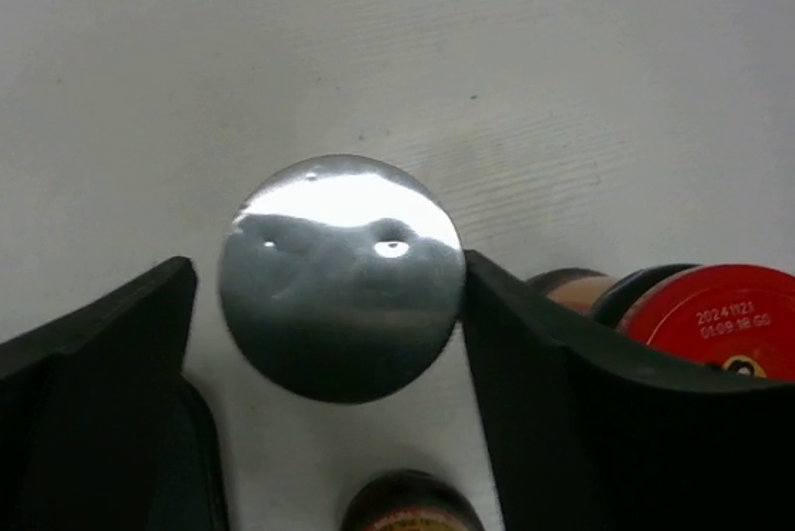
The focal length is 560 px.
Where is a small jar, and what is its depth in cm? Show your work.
Position in the image: (404, 501)
Endpoints: (353, 500), (467, 500)
Apparent size = 467 - 353 = 114 px
True size ~ 5.0 cm
Distance = focal length * true size / apparent size = 560 * 5.0 / 114 = 24.6 cm
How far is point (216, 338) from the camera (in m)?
0.273
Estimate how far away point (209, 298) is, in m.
0.276
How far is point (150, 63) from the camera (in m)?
0.295
